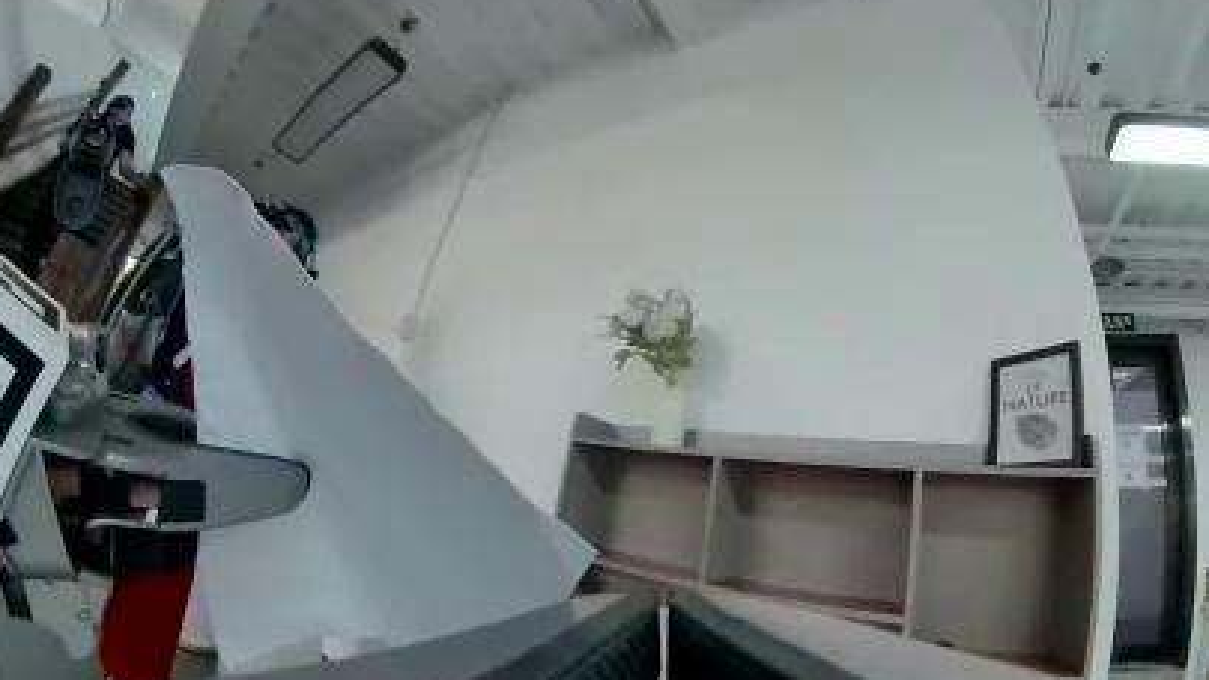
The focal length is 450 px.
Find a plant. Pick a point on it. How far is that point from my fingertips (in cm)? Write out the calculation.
Where the fingertips would meet: at (631, 574), depth ≈ 10.7 cm
Plant: at (649, 326), depth ≈ 88.9 cm
Forward = object depth − fingertip depth = 88.9 − 10.7 = 78.2 cm
Right of the fingertips ≈ -1.2 cm
Down from the fingertips ≈ -12.6 cm
Total distance = √(forward² + right² + down²) = √(78.2² + (-1.2)² + (-12.6)²) = 79.2 cm
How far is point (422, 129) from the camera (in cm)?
231.9
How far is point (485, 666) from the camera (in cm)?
6.7
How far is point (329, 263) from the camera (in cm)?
241.7
